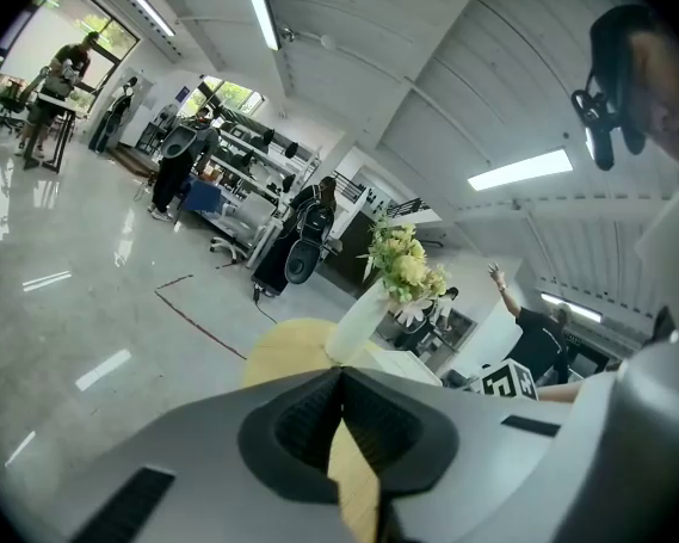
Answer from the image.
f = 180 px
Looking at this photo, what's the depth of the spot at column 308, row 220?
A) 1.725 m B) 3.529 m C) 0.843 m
A)

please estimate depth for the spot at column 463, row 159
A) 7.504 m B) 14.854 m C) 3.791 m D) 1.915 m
D)

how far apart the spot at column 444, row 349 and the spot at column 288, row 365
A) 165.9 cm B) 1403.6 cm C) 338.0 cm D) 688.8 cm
C)

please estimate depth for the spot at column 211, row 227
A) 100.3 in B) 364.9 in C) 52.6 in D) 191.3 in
A)

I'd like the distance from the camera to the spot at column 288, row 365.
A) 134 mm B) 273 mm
B)

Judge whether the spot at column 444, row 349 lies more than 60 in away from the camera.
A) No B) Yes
B)

